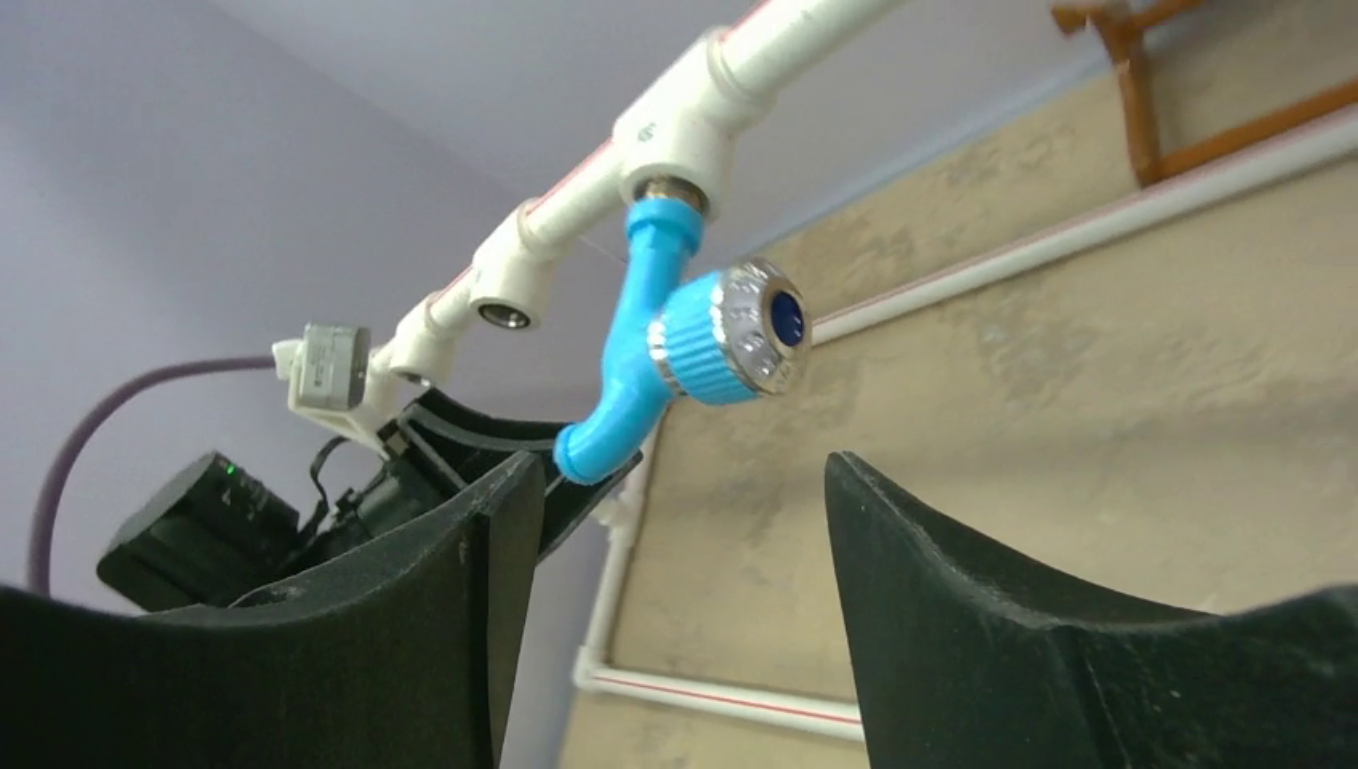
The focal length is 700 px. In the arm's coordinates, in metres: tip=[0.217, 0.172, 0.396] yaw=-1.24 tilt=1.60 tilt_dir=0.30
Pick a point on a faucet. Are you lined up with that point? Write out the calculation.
Faucet: pixel (673, 346)
Spot straight below the gripper: (1303, 764)
Offset right in the image ≈ -0.010 m
Offset up in the image ≈ 0.046 m
Image right, in the arm's axes = (cos(yaw), sin(yaw)) = (cos(-1.24), sin(-1.24)) = (0.325, -0.946)
Image up, in the arm's axes = (-sin(yaw), cos(yaw)) = (0.946, 0.325)
Move = offset right × image right + offset up × image up = -0.010 × (0.325, -0.946) + 0.046 × (0.946, 0.325) = (0.040, 0.024) m
Target = tip + move = (0.217, 0.172) + (0.040, 0.024) = (0.257, 0.196) m
Distance to move = √(0.040² + 0.024²) = 0.047 m
Lined up (within 0.02 m)? 0.047 ≥ 0.02, so no
